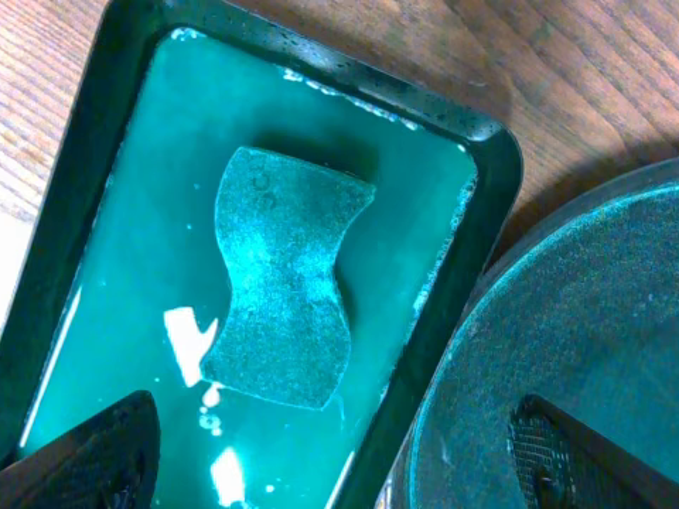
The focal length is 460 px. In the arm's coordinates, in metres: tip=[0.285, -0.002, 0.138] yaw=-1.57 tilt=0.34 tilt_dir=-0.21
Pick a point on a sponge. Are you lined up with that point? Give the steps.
Sponge: at (283, 283)
Going straight down, the gripper lands at: (314, 293)
Error right in the image ~ -0.014 m
Error up in the image ~ 0.005 m
Image right, in the arm's axes = (cos(yaw), sin(yaw)) = (cos(-1.57), sin(-1.57)) = (0.001, -1.000)
Image up, in the arm's axes = (-sin(yaw), cos(yaw)) = (1.000, 0.001)
Move = error right * image right + error up * image up = -0.014 * (0.001, -1.000) + 0.005 * (1.000, 0.001) = (0.005, 0.014) m
New position = tip + move = (0.285, -0.002) + (0.005, 0.014) = (0.290, 0.012) m
Length of the move = sqrt(0.005**2 + 0.014**2) = 0.015 m
Lined up (within 0.02 m)? 0.015 < 0.02, so yes
